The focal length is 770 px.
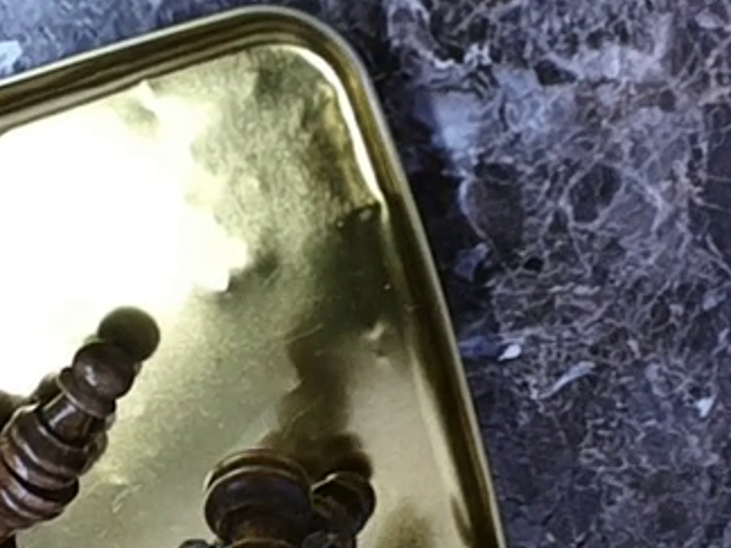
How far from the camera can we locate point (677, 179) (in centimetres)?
13.1

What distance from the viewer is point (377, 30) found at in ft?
0.392

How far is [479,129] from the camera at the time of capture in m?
0.126

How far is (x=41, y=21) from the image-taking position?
0.115 meters

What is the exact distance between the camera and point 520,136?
0.126m

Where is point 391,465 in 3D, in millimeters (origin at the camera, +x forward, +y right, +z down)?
(142, 5, 36)

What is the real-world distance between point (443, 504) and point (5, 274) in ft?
0.301

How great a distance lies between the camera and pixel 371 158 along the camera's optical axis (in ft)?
0.401

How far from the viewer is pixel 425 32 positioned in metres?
0.120

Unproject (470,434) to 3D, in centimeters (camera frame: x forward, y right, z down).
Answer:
(13.2, 1.8, 2.8)

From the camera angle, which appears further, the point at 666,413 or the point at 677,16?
the point at 666,413

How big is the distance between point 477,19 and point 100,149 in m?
0.065

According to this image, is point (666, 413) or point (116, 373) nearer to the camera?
point (116, 373)

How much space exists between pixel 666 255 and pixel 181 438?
0.094 metres

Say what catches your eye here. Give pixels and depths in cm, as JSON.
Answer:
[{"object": "gold tray", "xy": [30, 235], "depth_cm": 12.3}]

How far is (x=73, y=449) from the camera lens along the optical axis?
0.125m

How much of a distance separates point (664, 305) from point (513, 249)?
0.033 meters
